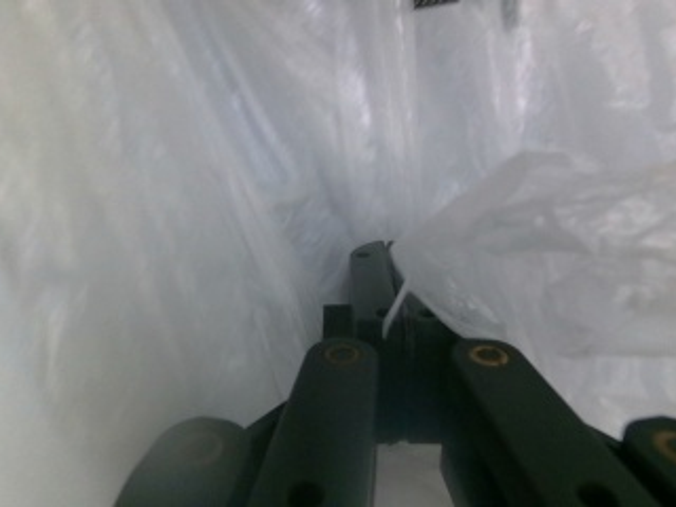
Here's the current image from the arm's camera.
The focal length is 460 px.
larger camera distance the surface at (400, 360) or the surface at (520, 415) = the surface at (400, 360)
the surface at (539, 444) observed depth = 2.2 inches
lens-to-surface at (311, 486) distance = 2.0 inches
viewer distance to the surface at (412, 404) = 3.3 inches
